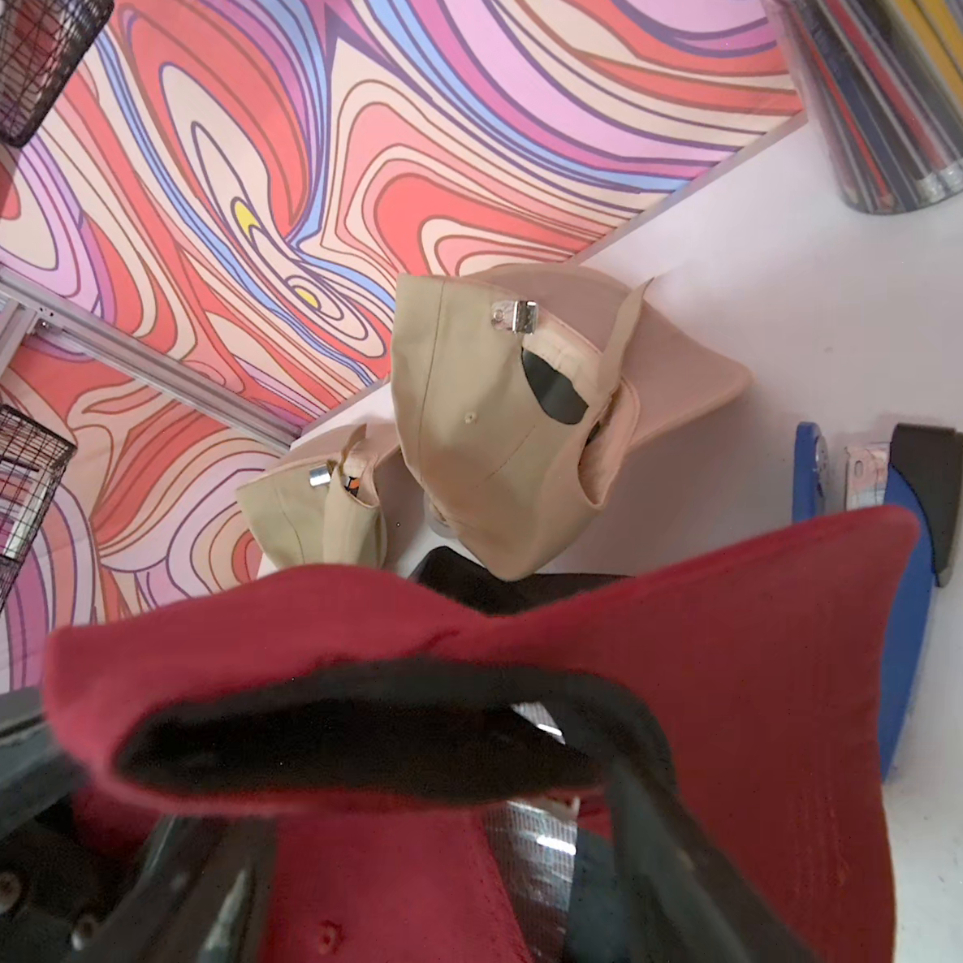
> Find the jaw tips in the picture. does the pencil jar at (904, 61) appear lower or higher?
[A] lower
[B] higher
B
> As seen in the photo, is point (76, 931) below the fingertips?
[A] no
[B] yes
B
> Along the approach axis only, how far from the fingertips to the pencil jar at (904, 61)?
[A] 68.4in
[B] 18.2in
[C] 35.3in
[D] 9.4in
D
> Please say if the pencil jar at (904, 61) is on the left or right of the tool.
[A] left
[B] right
B
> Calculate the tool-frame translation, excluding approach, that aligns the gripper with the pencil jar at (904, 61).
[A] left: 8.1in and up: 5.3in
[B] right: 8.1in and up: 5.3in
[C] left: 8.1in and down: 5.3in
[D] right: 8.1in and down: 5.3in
B
